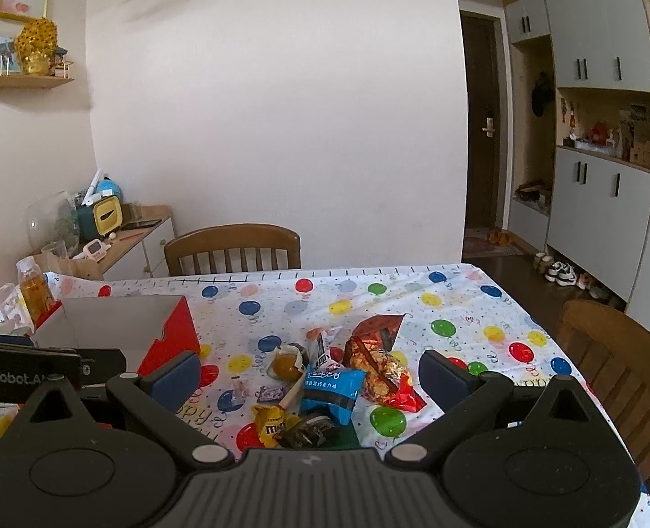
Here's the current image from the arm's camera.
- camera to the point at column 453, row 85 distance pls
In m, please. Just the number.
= 1.17
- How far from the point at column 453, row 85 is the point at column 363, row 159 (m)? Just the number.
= 0.50
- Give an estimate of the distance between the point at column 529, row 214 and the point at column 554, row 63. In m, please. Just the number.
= 1.28
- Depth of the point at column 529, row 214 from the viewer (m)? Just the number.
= 2.47
